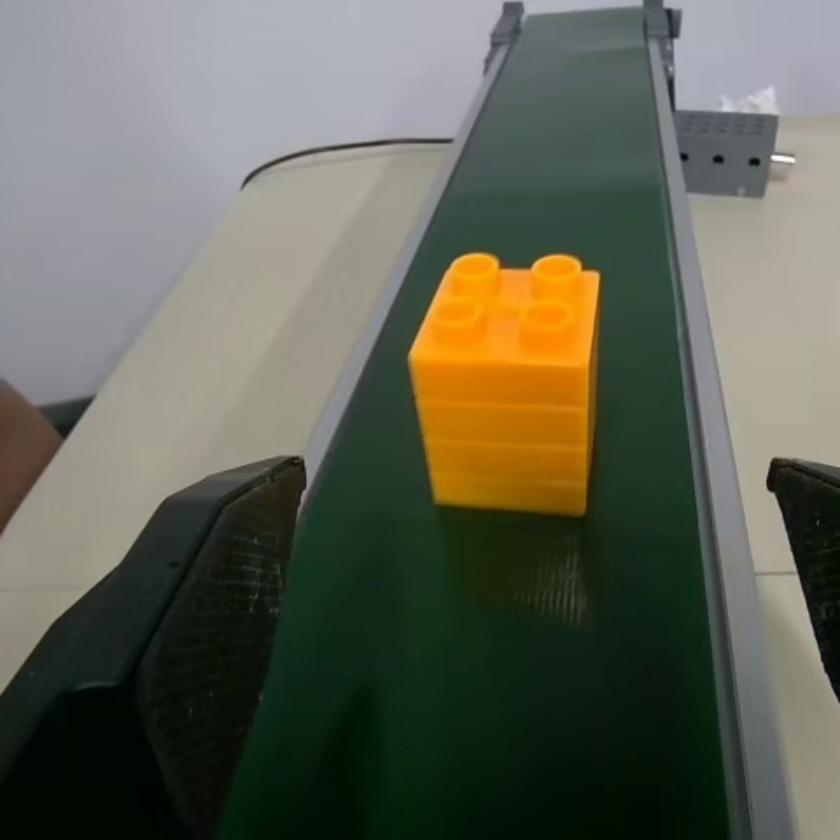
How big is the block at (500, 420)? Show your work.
Physical size ≈ 4.3 cm
Edges: (498, 507), (506, 269)
Size in the image = √((506 - 498)² + (507 - 269)²) = 238 px
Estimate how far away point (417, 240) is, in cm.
21.6
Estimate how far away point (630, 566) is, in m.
0.121
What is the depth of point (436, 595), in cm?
11.4
